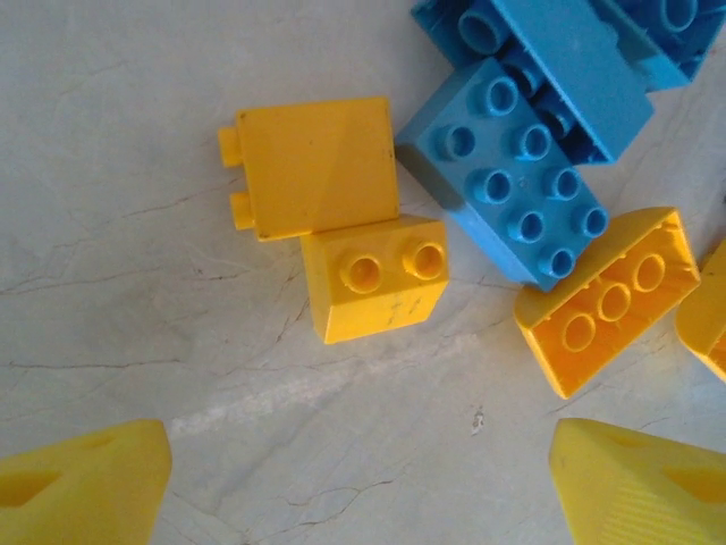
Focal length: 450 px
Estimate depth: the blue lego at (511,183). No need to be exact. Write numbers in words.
one hundred eighteen millimetres
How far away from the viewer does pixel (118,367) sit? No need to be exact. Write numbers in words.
one hundred twenty millimetres
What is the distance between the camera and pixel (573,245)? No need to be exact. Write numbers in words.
one hundred thirty-four millimetres
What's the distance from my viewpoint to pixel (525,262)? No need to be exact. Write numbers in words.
one hundred thirty millimetres
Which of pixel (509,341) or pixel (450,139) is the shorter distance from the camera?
pixel (450,139)
